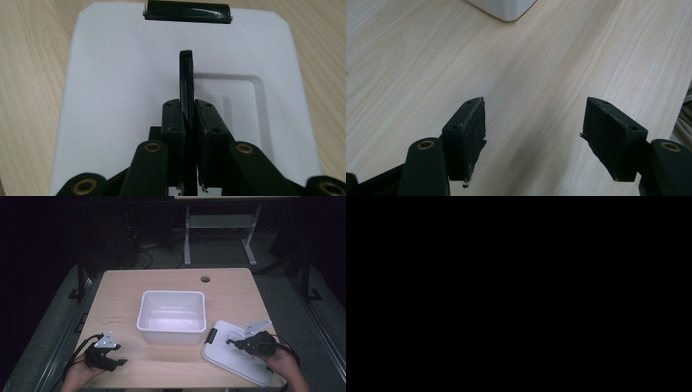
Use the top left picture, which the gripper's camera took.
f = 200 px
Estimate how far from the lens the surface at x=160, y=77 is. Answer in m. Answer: Somewhere near 0.147 meters.
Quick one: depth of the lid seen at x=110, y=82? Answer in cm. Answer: Close to 14.1 centimeters.
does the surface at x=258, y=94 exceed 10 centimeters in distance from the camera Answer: yes
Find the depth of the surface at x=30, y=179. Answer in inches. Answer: That's 5.5 inches.
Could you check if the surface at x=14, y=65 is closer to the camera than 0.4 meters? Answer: yes
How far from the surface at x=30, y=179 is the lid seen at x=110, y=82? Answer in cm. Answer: Straight line: 9.3 centimeters.
